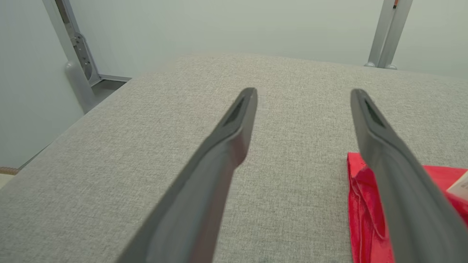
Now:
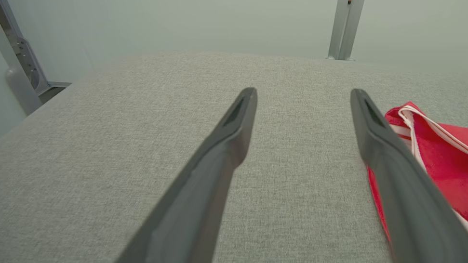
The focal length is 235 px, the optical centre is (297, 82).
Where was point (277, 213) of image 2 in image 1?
[343, 235]
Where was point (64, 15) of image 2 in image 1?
[117, 13]
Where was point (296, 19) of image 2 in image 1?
[337, 23]
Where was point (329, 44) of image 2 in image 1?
[370, 50]
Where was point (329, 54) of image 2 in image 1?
[369, 61]
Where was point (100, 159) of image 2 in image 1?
[162, 162]
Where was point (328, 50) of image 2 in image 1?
[369, 57]
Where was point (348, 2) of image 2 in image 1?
[394, 7]
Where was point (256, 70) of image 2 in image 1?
[305, 76]
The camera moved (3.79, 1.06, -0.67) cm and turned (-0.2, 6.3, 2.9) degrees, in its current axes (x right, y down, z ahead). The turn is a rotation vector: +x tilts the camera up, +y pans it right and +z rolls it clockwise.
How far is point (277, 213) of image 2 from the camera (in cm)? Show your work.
In image 1: (343, 235)
Lens distortion: small
Without the rotation = (343, 235) rotated by (0.2, -6.3, -2.9) degrees = (324, 229)
Parallax in x = 324 − 277 = 47 px
Pixels from centre = 324 − 297 = 27 px
Depth = (focal length × move right − pixels from centre × move ahead) ÷ parallax = (235 × 3.79 − 27 × (-0.67)) ÷ 47 = (890.65 − (-18.09)) ÷ 47 = 908.74 ÷ 47 = 19.3 cm
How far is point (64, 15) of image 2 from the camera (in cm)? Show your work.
In image 1: (117, 13)
Lens distortion: too large to triangulate
Depth by eye ≈ 69.0 cm
